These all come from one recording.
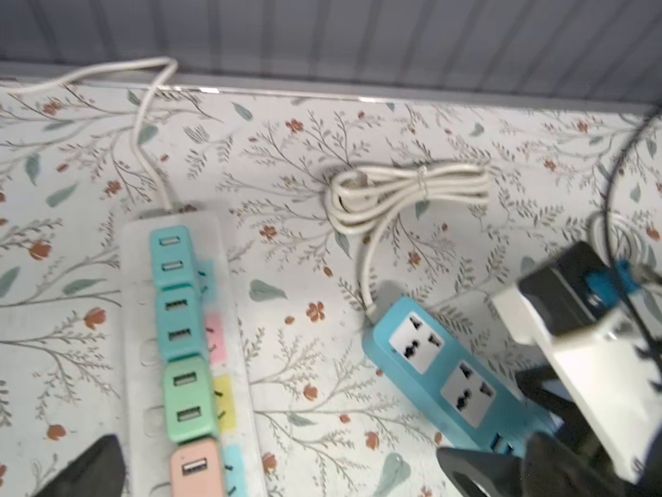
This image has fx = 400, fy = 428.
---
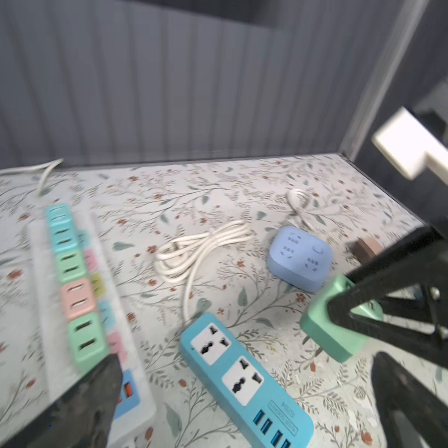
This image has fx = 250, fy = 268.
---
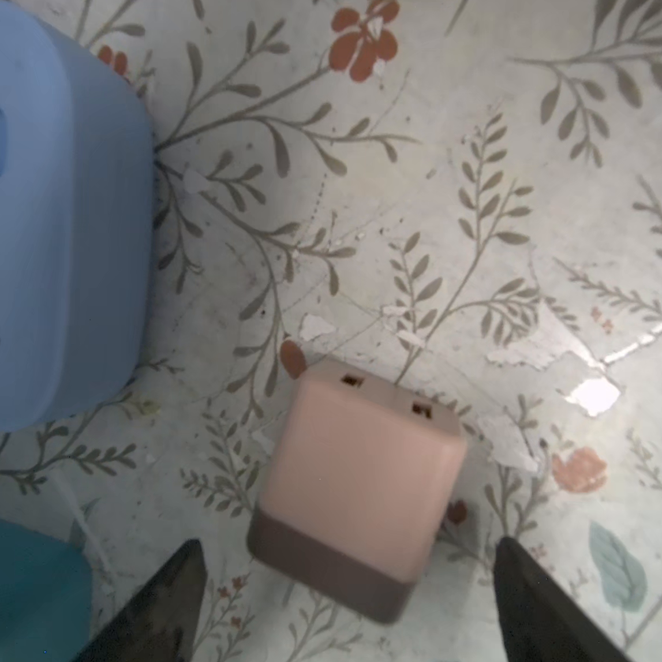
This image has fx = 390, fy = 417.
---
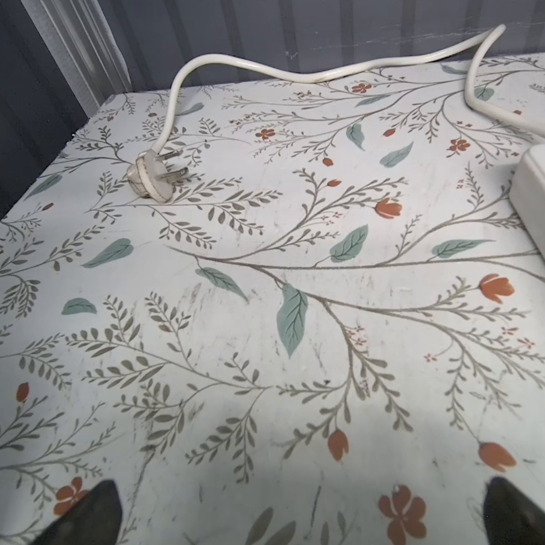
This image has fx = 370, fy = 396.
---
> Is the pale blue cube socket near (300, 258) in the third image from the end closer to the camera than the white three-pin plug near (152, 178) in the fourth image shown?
no
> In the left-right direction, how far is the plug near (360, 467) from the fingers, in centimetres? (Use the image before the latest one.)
0.3 right
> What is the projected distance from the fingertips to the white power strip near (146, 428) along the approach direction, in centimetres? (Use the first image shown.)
11.5
